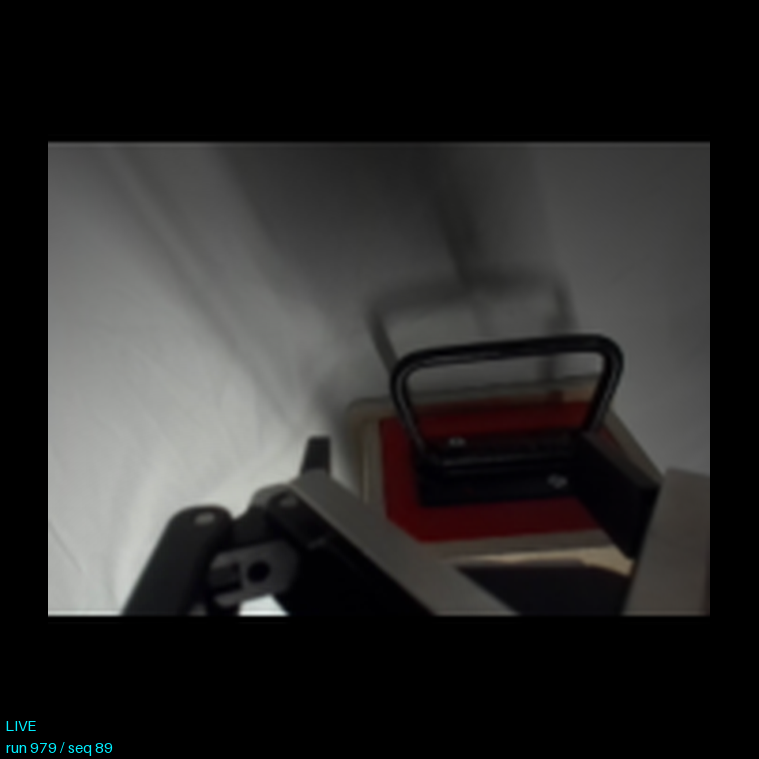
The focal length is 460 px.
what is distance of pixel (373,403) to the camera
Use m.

0.264 m

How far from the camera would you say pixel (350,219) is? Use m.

0.209 m

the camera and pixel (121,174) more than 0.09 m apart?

yes

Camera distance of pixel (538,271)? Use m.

0.230 m

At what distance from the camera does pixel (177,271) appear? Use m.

0.216 m

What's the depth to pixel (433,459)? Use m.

0.221 m

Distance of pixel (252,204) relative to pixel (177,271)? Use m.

0.050 m

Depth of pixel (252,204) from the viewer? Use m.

0.202 m

